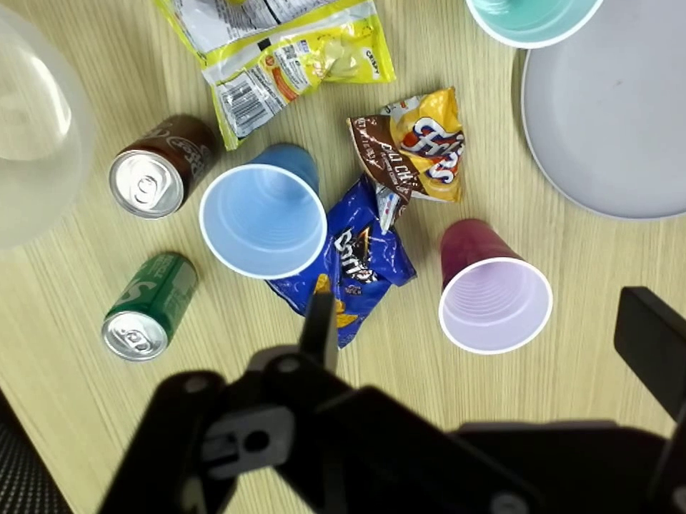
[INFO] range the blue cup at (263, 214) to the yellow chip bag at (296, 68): 0.125 m
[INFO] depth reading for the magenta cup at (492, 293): 0.488 m
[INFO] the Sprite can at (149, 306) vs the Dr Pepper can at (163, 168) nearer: The Dr Pepper can
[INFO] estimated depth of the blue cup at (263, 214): 0.460 m
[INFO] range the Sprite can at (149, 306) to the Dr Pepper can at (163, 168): 0.128 m
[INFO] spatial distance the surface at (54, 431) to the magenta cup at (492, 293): 0.545 m
